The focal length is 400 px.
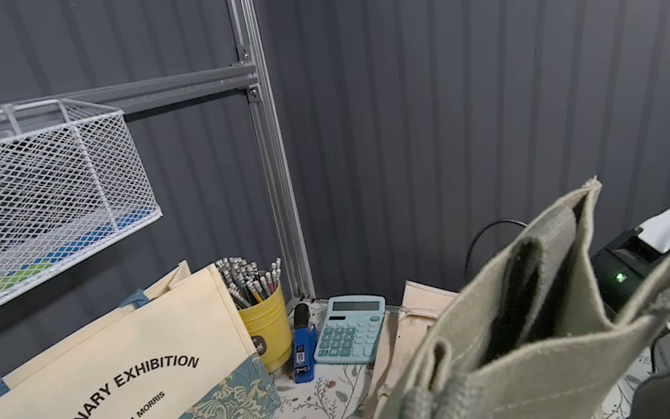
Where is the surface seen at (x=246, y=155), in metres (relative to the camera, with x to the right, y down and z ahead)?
(-0.159, -0.090, 0.825)

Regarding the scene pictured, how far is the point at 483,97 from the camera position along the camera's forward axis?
677 mm

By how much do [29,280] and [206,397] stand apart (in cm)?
29.5

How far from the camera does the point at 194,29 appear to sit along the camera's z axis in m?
0.701

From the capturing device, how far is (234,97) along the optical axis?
797mm

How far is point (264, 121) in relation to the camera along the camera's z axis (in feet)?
2.774

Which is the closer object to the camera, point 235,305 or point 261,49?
point 235,305

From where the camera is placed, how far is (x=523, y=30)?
61.9 cm

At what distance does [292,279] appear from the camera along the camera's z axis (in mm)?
965

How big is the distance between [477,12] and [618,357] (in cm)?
65.2

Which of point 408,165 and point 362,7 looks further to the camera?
point 408,165

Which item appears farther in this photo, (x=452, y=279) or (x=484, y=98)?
(x=452, y=279)

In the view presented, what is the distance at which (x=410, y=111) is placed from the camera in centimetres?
74.0

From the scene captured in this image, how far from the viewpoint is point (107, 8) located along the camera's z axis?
1.890 feet

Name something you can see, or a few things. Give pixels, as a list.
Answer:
- webbing (538, 394)

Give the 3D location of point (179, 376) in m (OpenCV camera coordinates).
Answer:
(-0.202, 0.212, 0.567)

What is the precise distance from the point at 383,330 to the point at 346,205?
0.263 m

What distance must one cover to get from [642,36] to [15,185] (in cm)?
76.6
